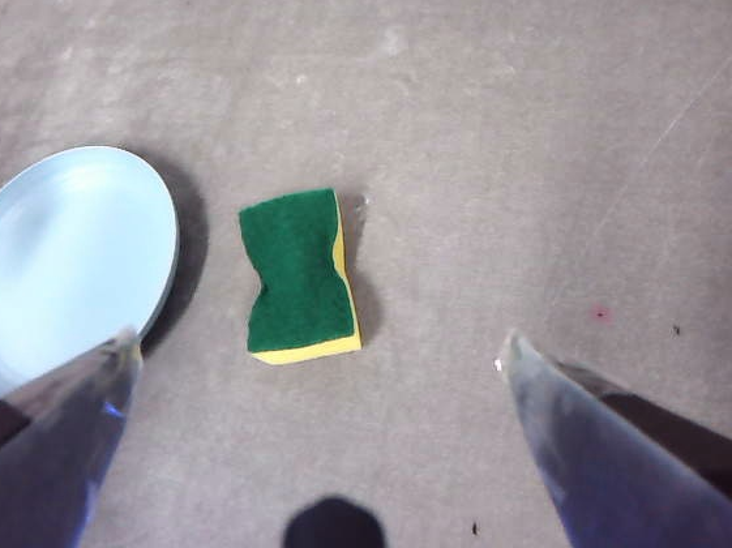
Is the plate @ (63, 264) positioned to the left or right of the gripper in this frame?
The plate @ (63, 264)? left.
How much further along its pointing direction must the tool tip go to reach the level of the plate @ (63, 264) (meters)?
Around 0.300 meters to go.
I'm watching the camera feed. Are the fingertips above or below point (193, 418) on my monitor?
In the image, the fingertips are above point (193, 418).
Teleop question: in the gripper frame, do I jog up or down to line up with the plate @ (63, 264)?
The gripper should go down.
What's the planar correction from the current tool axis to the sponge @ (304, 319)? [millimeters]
Move 11 millimeters left and 98 millimeters down.
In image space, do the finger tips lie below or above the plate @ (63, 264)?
The finger tips appear below the plate @ (63, 264) in the 2D image.
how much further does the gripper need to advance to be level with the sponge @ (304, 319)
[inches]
About 7.3 inches, forward only.
